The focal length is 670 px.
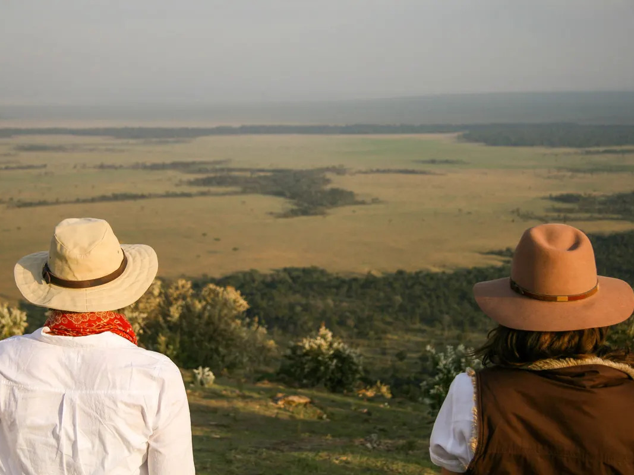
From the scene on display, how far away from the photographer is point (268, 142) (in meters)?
51.9

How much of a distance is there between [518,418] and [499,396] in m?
0.07

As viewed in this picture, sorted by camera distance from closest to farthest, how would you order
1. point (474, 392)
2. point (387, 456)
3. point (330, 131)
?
point (474, 392)
point (387, 456)
point (330, 131)

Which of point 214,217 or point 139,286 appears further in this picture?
point 214,217

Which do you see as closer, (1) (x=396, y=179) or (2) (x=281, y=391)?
(2) (x=281, y=391)

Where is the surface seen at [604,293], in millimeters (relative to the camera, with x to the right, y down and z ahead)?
(816, 158, 1930)

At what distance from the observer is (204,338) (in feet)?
48.3

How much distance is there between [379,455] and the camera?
6.90m

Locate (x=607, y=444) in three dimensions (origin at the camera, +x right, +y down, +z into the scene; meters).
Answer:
(0.72, 0.51, 1.68)

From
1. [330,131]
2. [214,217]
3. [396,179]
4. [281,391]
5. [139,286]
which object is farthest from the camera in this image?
[330,131]

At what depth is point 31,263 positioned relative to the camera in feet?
7.18

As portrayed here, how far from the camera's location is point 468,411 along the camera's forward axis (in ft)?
5.64

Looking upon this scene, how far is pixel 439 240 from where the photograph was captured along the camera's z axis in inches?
1295

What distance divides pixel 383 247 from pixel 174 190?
1478 cm

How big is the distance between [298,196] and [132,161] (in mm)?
12334

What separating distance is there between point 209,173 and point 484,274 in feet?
74.2

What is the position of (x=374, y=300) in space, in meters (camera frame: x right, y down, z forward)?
(2.18, 2.40, 25.86)

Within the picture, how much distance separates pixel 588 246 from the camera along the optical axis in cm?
190

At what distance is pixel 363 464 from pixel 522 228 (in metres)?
29.3

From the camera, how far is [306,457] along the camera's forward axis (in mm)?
6722

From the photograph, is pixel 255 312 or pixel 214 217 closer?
pixel 255 312

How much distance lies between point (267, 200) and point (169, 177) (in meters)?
7.26

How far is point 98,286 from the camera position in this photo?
2.04 meters
